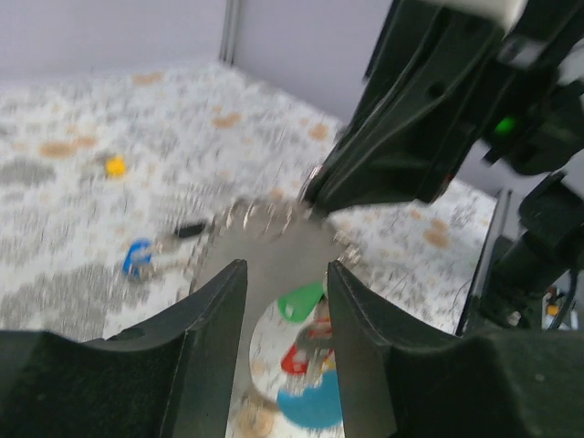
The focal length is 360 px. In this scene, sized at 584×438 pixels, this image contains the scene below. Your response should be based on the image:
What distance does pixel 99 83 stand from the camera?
624 millimetres

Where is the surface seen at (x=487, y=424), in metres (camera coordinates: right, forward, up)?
(0.019, 0.035, -0.020)

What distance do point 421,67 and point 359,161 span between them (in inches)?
2.31

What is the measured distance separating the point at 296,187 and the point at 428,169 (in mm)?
335

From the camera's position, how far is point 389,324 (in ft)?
0.272

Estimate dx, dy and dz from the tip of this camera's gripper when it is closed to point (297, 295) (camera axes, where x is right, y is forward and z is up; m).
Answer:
(0.006, 0.025, -0.017)

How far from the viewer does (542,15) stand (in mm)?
214

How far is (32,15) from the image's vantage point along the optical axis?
1.741ft

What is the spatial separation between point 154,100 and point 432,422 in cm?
68.0

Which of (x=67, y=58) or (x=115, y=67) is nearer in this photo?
(x=67, y=58)

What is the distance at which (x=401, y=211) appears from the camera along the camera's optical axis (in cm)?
54.7

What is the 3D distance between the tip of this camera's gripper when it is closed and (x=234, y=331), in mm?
39

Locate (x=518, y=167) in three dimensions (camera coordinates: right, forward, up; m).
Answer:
(0.182, 0.285, 0.045)

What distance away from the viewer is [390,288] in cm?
40.9

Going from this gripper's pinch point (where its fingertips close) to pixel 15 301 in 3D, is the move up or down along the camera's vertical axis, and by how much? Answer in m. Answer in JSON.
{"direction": "down", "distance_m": 0.045}

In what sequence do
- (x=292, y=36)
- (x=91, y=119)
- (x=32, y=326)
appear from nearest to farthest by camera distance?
(x=32, y=326) → (x=91, y=119) → (x=292, y=36)

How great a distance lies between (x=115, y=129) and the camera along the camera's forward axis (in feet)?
1.717

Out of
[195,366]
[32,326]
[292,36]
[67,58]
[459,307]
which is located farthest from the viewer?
[292,36]

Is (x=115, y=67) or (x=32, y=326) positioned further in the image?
(x=115, y=67)

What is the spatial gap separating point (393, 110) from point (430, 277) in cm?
32.8

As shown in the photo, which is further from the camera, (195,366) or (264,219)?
(264,219)

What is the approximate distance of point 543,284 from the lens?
1.413 feet

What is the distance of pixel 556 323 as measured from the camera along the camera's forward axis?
42.4 cm

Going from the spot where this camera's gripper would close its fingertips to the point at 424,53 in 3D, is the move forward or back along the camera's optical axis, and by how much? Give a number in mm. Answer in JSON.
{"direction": "forward", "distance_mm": 23}

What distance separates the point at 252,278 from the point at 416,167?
106 millimetres

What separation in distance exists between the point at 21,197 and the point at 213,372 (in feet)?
1.306

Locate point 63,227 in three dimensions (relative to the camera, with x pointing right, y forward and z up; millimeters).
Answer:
(-235, 357, -4)
